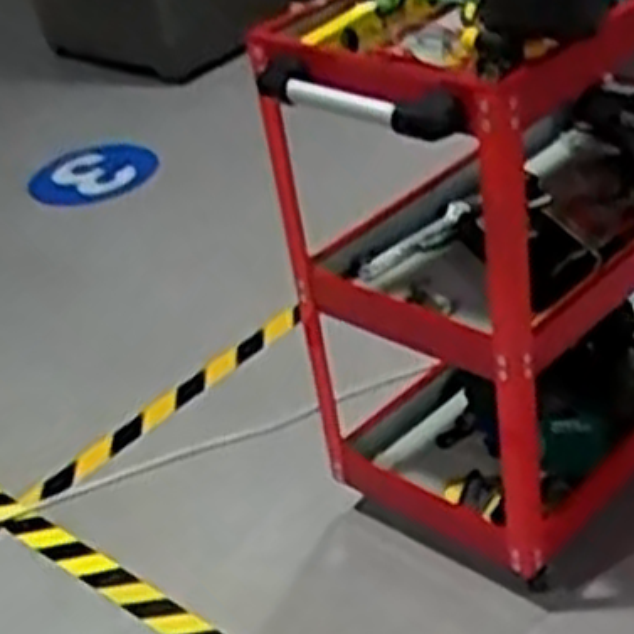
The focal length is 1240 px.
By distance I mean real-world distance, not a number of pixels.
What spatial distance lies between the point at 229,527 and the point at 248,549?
5.8 cm

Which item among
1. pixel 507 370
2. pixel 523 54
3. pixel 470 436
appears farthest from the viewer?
pixel 470 436

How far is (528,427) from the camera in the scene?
1381 mm

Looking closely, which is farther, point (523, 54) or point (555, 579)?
point (555, 579)

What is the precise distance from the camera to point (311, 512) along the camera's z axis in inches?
67.47

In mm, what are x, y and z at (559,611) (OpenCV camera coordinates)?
(302, 368, 1515)

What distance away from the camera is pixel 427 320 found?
1.731 metres

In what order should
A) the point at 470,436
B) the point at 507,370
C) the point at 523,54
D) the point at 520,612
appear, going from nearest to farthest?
1. the point at 523,54
2. the point at 507,370
3. the point at 520,612
4. the point at 470,436

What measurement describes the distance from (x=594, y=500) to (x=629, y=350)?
276mm

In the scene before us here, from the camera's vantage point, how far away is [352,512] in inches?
67.47

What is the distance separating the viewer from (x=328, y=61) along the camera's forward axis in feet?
4.338

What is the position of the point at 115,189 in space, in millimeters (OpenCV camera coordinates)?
(-415, -263, 2641)

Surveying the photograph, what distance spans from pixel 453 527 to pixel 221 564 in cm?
32.4

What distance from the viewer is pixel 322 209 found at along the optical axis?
4.842 feet

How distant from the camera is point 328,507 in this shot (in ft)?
5.634

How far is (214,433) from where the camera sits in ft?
6.206

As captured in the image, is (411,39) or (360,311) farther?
(360,311)

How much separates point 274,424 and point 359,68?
69.4cm

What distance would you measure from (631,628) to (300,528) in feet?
1.545

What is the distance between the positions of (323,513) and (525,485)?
14.07 inches

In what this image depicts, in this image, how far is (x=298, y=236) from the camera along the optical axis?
1462 mm

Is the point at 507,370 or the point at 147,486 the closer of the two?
the point at 507,370

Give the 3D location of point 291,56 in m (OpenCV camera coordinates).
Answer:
(-0.024, -0.264, 1.289)
